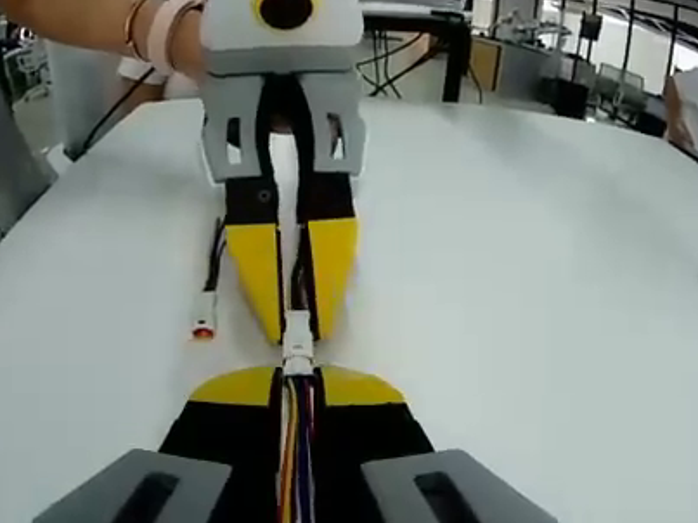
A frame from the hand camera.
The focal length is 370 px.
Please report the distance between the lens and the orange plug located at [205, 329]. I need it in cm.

Approximately 15.7 centimeters.

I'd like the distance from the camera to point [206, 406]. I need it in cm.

About 8.5 centimeters from the camera.

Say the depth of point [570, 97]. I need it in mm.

3306 millimeters.

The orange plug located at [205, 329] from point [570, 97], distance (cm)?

It's about 447.2 centimeters.

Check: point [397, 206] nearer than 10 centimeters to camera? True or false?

false

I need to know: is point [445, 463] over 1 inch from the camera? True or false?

true

